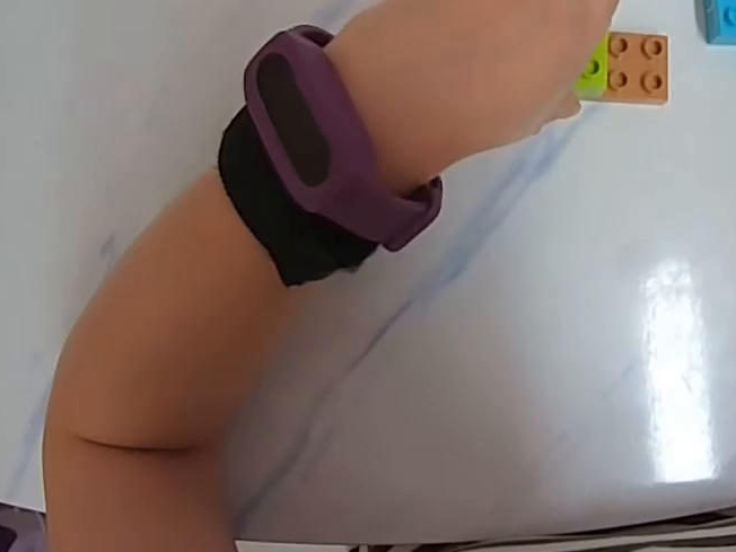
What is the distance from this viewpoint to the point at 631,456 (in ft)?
0.985

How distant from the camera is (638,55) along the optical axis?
28.0cm

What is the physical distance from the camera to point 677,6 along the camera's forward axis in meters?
0.284

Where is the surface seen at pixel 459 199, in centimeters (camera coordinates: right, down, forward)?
(4.1, -3.4, 30.7)

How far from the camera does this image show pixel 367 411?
0.319 metres

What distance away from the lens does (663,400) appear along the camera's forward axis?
0.295 m

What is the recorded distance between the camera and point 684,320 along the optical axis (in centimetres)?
29.0

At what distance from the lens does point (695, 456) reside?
29.6cm

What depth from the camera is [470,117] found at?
0.199 metres

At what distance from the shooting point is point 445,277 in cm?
31.0
